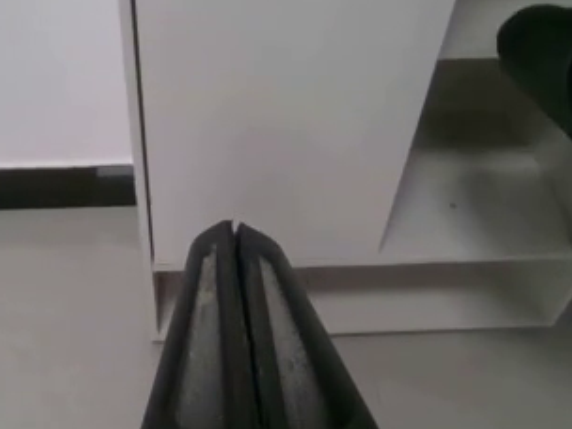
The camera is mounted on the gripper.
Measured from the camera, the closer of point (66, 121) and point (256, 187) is point (256, 187).
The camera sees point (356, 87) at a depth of 50.5 centimetres.
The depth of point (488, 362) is 74.9 centimetres.
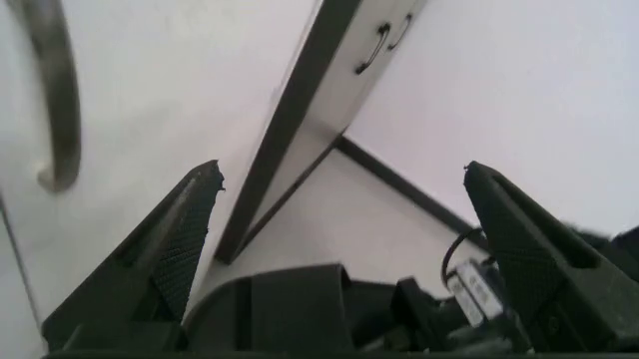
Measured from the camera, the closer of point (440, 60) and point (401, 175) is point (440, 60).
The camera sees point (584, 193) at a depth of 101.7 centimetres.
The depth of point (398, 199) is 121.9 centimetres.
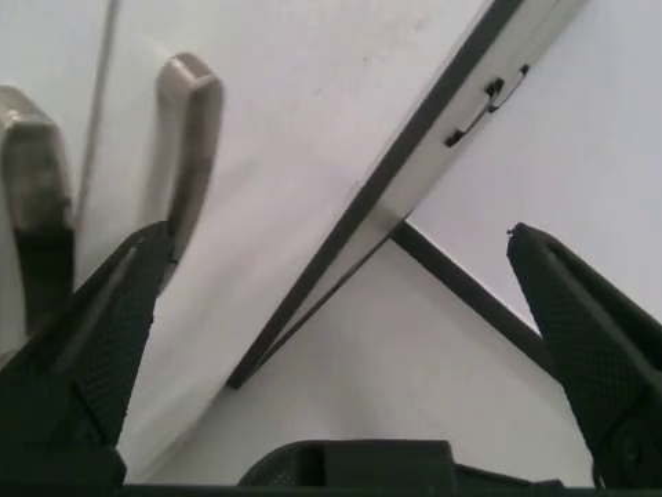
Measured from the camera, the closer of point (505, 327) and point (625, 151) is point (625, 151).
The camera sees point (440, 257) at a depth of 117.6 centimetres.
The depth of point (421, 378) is 95.4 centimetres.
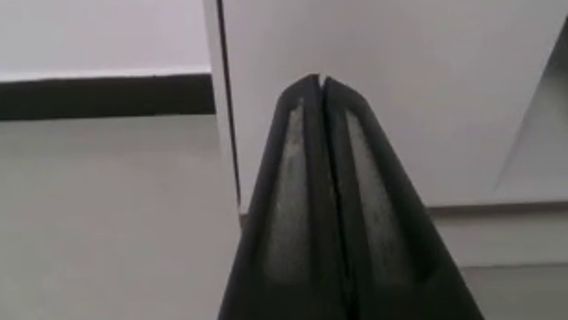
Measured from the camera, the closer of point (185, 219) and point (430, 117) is point (430, 117).
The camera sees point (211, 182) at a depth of 70.5 centimetres.
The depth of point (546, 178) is 56.7 centimetres.
